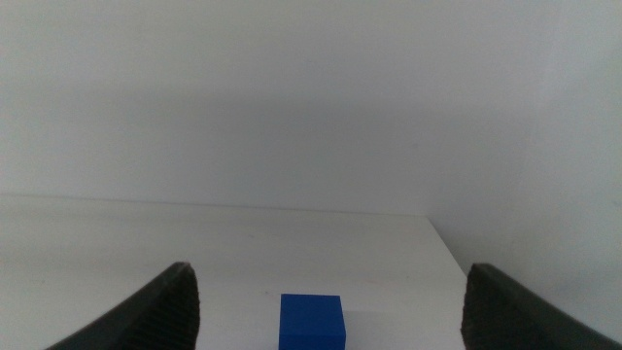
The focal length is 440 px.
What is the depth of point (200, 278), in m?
0.47
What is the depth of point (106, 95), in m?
0.61
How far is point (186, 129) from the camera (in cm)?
63.3
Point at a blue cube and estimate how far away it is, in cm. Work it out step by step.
Position in the image: (312, 331)
Edge pixels: (280, 321), (343, 321)
Apparent span = 343 - 280 = 63 px
Actual span ~ 4.9 cm
Depth = focal length * actual span / apparent span = 440 * 4.9 / 63 = 34.2 cm
